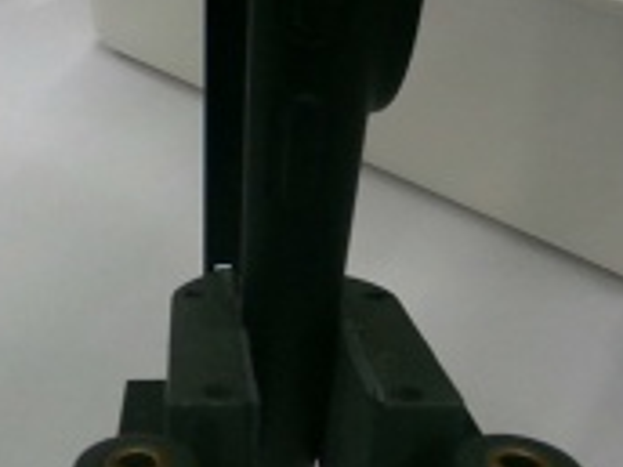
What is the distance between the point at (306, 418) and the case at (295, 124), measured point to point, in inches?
1.5in
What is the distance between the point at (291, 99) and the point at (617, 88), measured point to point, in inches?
7.8in
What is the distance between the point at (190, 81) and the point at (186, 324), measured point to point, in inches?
10.2in
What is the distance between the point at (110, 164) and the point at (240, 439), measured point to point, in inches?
9.6in
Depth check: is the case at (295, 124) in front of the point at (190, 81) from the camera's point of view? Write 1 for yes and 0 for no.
1
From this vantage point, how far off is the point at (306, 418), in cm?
9.6cm
